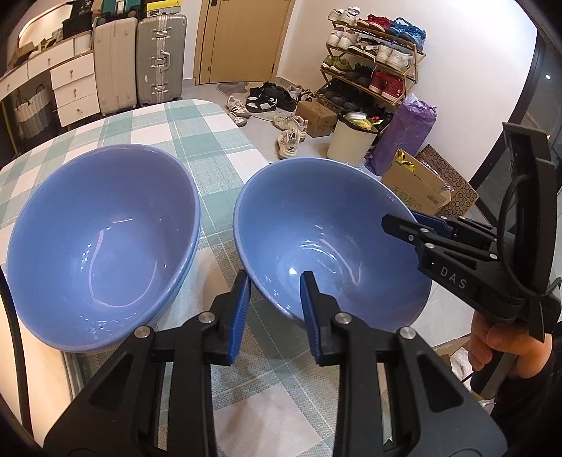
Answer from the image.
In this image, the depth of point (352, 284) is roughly 7.8 inches.
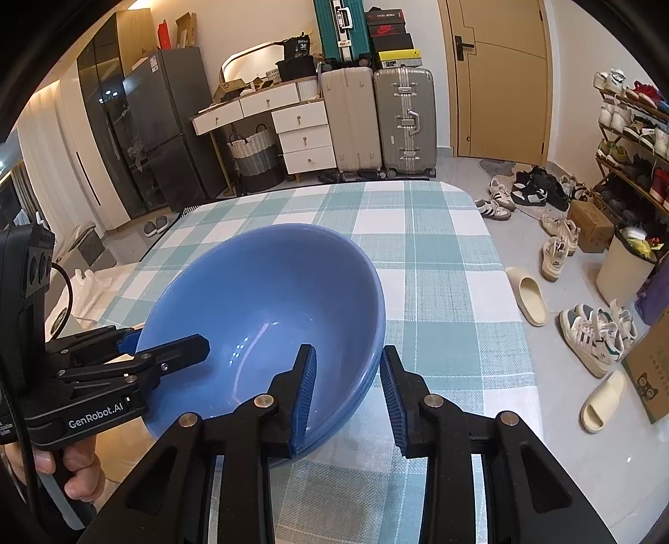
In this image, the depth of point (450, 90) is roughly 58.2 inches.
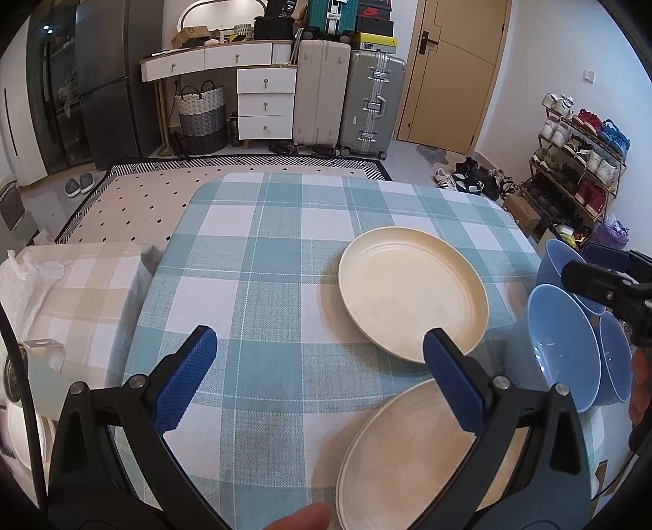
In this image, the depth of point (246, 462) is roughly 7.1 inches.
